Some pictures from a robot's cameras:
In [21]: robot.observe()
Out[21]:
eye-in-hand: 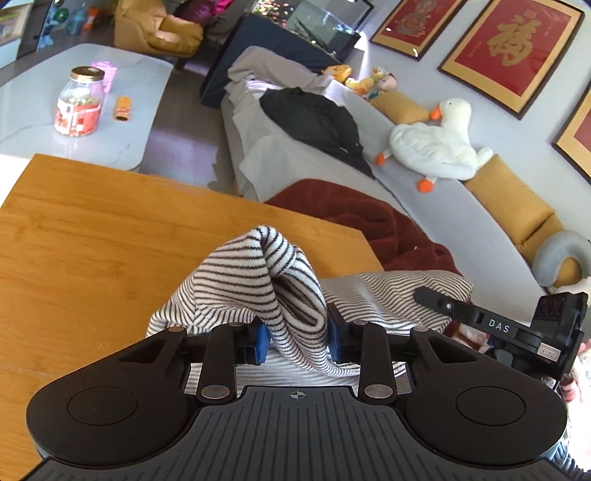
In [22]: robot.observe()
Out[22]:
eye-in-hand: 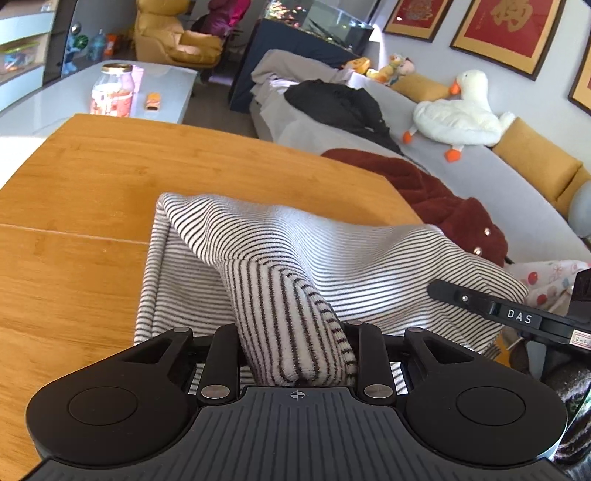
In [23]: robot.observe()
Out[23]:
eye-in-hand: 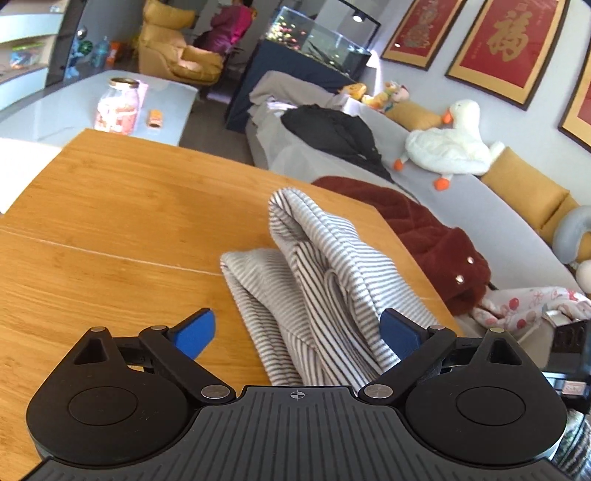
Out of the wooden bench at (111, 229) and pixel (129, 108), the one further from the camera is pixel (129, 108).
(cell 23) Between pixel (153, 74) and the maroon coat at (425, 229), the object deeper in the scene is pixel (153, 74).
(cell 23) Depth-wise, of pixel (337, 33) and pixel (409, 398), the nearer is pixel (409, 398).
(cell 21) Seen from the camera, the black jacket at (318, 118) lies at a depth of 42 inches.
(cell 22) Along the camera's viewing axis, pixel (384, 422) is 2 inches out.
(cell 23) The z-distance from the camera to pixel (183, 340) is 4 inches.
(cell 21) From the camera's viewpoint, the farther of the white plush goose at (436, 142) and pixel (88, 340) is the white plush goose at (436, 142).
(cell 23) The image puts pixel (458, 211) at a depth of 40 inches.
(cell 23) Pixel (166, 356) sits 3 inches from the camera.
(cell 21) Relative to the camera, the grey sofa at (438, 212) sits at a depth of 40 inches.
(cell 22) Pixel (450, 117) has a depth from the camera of 39 inches.
